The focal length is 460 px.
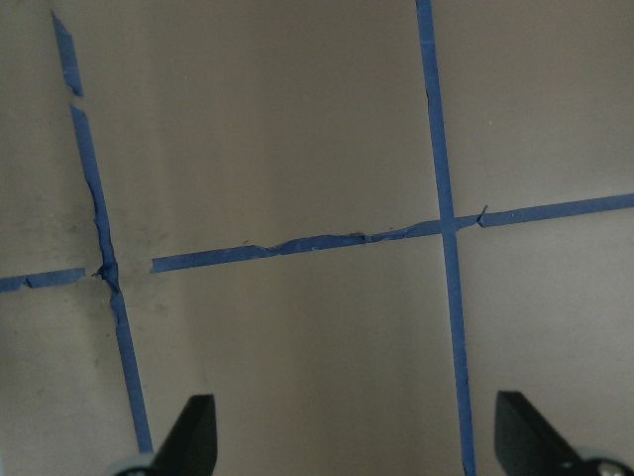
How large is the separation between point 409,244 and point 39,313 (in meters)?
0.263

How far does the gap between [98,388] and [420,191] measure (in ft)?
0.878

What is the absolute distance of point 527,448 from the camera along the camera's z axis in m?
0.123

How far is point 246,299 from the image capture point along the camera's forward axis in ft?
1.059

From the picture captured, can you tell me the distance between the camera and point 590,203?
323mm

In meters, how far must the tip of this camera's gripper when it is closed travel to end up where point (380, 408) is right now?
0.194

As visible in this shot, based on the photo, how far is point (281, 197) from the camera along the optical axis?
1.030ft

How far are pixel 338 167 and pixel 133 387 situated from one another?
0.702 feet

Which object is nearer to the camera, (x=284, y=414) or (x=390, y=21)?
(x=390, y=21)

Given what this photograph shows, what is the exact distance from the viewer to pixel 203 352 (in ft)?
1.072

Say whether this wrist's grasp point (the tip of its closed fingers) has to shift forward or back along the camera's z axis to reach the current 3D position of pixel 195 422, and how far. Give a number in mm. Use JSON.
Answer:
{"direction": "back", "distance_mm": 34}

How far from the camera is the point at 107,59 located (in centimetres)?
29.7

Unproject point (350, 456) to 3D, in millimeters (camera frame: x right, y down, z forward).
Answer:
(20, 166, 343)

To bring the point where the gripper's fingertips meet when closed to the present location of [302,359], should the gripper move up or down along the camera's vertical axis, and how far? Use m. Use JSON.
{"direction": "down", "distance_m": 0.030}

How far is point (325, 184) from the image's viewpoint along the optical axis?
1.030ft

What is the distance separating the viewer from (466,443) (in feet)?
1.133

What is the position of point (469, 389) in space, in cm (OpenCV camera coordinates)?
(10.8, 11.4, 33.9)

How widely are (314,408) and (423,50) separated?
0.861 feet

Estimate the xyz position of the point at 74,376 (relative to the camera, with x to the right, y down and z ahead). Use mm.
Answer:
(-177, 101, 325)

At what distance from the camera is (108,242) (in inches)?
12.32

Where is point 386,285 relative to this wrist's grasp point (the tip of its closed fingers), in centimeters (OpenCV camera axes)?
(3.5, -2.4, 16.6)

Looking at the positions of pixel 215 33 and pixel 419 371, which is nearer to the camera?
pixel 215 33

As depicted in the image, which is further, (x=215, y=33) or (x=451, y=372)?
(x=451, y=372)

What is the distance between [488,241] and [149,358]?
25.5cm

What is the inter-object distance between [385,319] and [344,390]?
6.1cm
